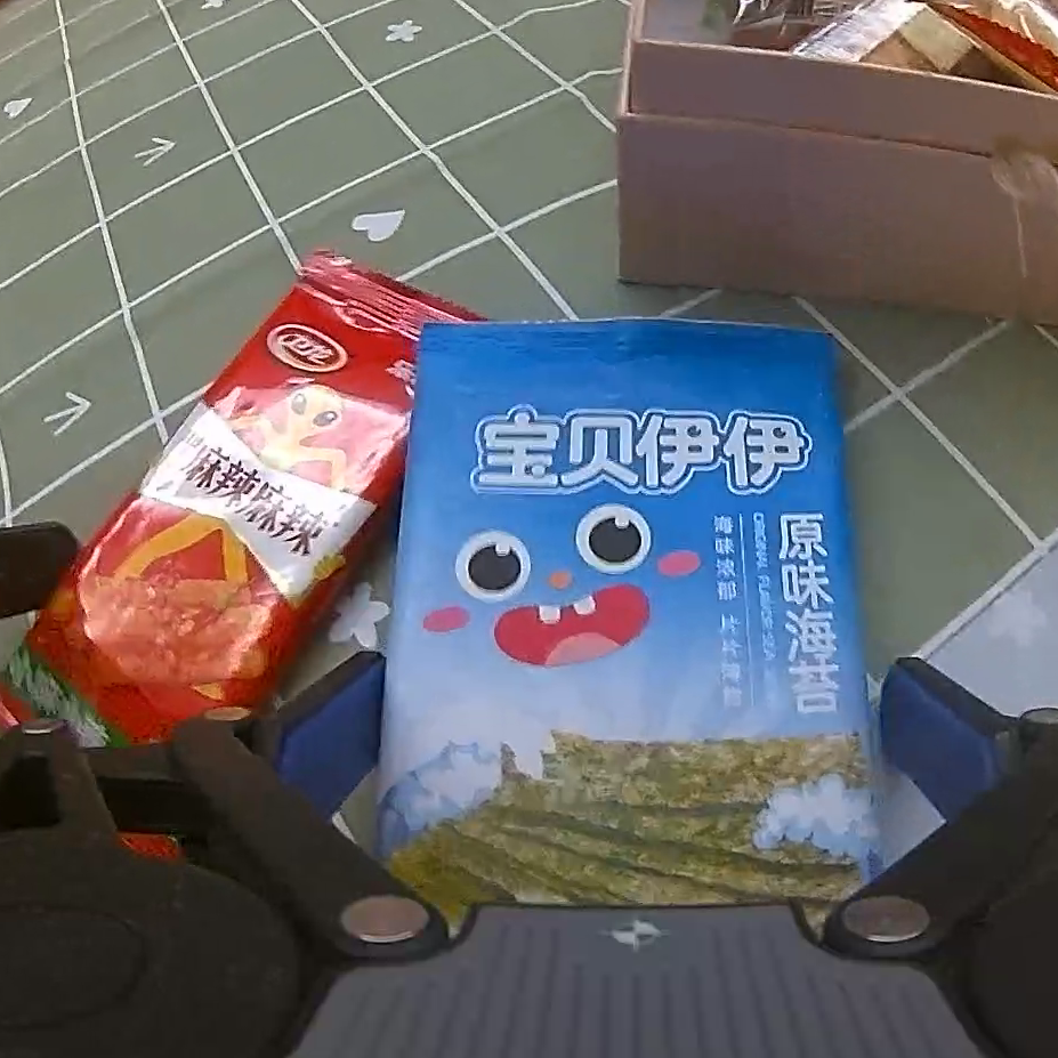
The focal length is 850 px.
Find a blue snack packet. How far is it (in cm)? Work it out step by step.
Pixel: (627, 677)
Edge pixels: (393, 622), (857, 611)
Size in the image = √((857 − 393)² + (622 − 611)²) = 464 px
Real size ≈ 7.6 cm
Depth = focal length × real size / size in the image = 850 × 7.6 / 464 = 13.9 cm
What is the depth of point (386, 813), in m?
0.12
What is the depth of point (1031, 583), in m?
0.17
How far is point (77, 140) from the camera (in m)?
0.25
